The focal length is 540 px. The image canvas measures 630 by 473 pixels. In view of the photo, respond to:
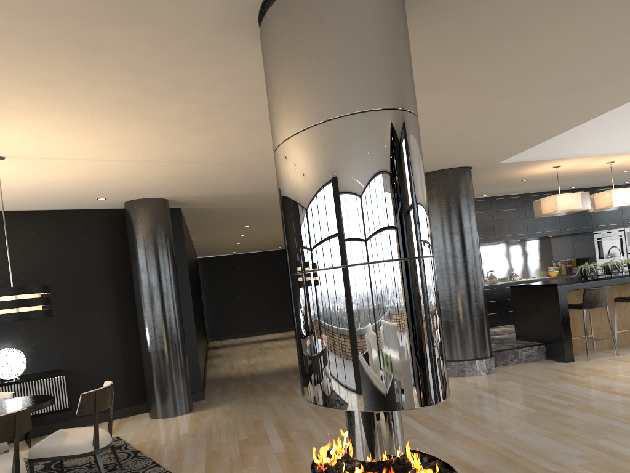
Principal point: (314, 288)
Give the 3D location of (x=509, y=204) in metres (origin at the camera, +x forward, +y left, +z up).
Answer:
(10.56, -3.77, 1.63)

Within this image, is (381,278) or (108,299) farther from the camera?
(108,299)

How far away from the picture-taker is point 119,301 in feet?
23.4

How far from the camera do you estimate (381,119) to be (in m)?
2.13

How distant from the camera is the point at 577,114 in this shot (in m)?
5.14

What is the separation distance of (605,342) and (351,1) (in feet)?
24.6

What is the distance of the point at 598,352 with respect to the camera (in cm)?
776

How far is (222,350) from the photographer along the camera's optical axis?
1426 centimetres

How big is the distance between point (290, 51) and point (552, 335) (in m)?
6.43

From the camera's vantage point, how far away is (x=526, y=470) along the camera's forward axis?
3715mm

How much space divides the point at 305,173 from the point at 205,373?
776cm

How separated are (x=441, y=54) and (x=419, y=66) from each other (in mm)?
180

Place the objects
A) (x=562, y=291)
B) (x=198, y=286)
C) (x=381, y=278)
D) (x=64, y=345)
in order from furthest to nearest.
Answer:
(x=198, y=286) → (x=562, y=291) → (x=64, y=345) → (x=381, y=278)

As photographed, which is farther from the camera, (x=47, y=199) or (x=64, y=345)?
(x=64, y=345)

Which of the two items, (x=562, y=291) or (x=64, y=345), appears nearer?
(x=64, y=345)

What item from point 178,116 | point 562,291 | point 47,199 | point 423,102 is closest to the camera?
point 178,116

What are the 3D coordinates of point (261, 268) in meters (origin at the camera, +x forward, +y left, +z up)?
(17.87, 1.77, 0.67)

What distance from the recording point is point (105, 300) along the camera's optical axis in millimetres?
7036

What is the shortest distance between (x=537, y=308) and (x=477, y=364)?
1.45 meters

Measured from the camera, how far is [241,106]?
12.6 feet

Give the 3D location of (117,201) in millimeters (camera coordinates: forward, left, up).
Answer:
(6692, 2437, 1077)

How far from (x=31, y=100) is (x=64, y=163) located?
5.03 feet

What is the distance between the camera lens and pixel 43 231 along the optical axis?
6.69 metres
